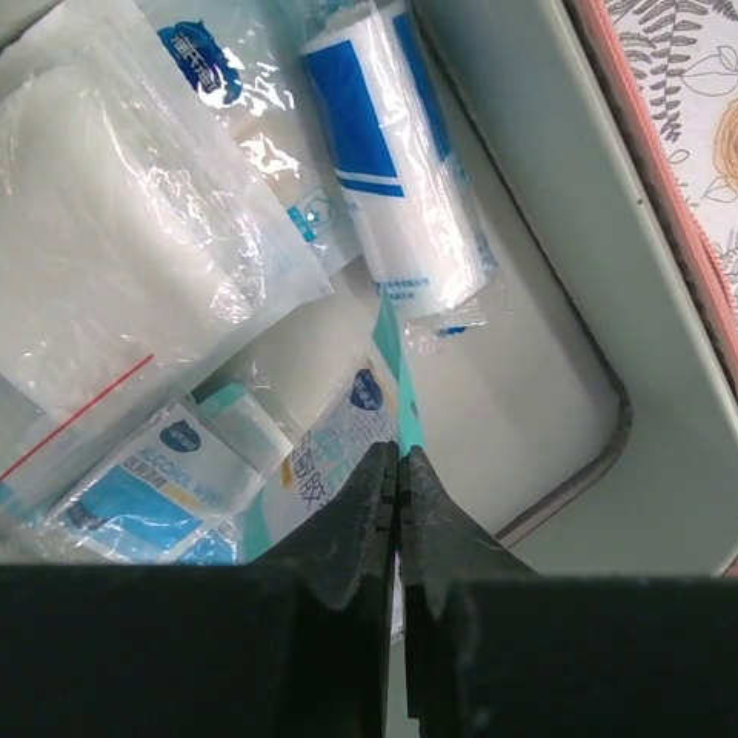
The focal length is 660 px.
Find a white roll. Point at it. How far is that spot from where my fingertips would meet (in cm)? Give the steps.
Where the fingertips would meet: pixel (396, 459), depth ≈ 14.9 cm
White roll: pixel (400, 176), depth ≈ 17.5 cm
Forward = object depth − fingertip depth = 17.5 − 14.9 = 2.6 cm
Right of the fingertips ≈ 0.1 cm
Down from the fingertips ≈ -7.2 cm
Distance = √(forward² + right² + down²) = √(2.6² + 0.1² + (-7.2)²) = 7.7 cm
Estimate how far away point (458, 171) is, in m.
0.186
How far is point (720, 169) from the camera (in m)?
0.256
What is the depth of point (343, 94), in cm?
16.8
